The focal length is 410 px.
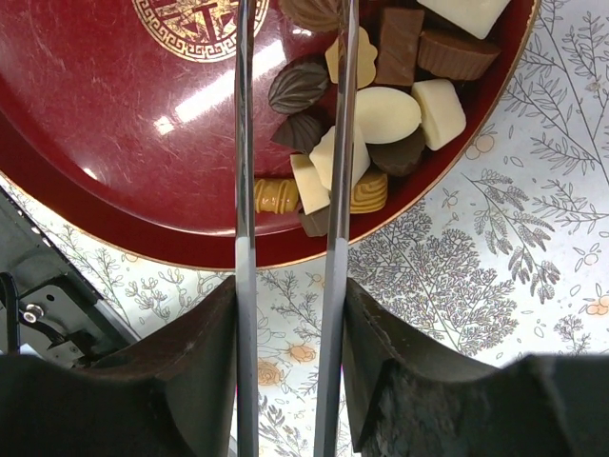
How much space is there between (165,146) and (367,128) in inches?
4.61

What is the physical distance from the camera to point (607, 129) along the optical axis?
221 mm

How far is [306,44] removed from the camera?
206 mm

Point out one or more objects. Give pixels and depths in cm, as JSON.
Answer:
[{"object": "chocolate", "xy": [387, 114], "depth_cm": 20.4}]

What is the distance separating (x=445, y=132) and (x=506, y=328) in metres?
0.17

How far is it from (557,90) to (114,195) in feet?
0.85

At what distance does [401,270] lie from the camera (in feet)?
0.89

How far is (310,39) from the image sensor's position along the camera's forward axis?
20.5 centimetres

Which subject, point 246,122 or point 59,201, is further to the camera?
point 59,201

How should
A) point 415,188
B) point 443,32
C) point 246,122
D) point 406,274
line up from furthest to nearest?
1. point 406,274
2. point 415,188
3. point 443,32
4. point 246,122

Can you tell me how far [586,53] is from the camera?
20.4 centimetres

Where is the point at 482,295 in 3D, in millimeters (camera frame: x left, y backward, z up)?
(-119, -277, -45)

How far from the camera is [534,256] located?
0.26 meters

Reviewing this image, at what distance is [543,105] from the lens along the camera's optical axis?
217 mm

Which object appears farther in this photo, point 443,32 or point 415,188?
point 415,188

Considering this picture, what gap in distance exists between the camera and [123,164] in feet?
0.81

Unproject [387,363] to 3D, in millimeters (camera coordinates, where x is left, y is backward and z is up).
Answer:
(-14, -72, -24)

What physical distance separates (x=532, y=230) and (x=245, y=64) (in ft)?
0.67
